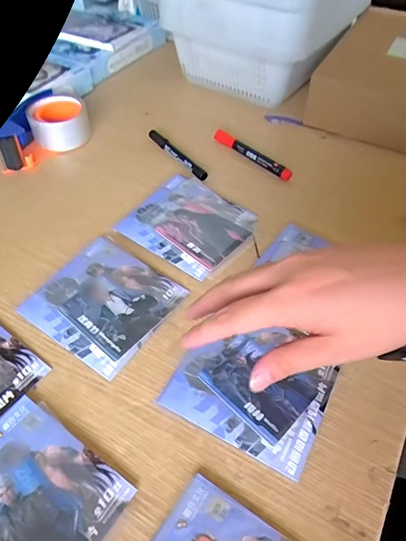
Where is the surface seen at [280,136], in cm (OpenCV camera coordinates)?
(12.0, -20.9, 64.4)

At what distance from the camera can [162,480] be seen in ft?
1.119

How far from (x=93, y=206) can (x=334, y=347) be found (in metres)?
0.396

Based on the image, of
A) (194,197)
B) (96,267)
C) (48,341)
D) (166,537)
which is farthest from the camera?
(194,197)

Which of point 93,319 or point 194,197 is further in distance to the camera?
point 194,197

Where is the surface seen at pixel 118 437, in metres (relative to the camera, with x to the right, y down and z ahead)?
(-0.074, 0.146, 0.362)

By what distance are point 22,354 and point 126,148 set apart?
0.366 m

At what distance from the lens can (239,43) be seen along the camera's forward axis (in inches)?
25.05

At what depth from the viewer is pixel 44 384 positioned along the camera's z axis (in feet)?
1.286

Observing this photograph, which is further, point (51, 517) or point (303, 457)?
point (303, 457)

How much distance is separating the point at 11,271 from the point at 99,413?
208 mm

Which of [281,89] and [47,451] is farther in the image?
[281,89]

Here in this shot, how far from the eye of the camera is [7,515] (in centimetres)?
31.7

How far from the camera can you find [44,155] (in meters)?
0.624

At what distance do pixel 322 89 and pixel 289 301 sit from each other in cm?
53.5

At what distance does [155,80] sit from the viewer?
2.481ft

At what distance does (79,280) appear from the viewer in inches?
18.17

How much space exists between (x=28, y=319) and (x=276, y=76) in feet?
1.703

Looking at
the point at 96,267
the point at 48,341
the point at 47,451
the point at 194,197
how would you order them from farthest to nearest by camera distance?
the point at 194,197
the point at 96,267
the point at 48,341
the point at 47,451

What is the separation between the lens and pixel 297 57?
609mm

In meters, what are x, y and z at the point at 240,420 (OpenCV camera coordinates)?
(0.033, 0.132, 0.366)

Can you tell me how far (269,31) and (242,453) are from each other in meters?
0.555

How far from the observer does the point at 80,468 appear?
13.33 inches
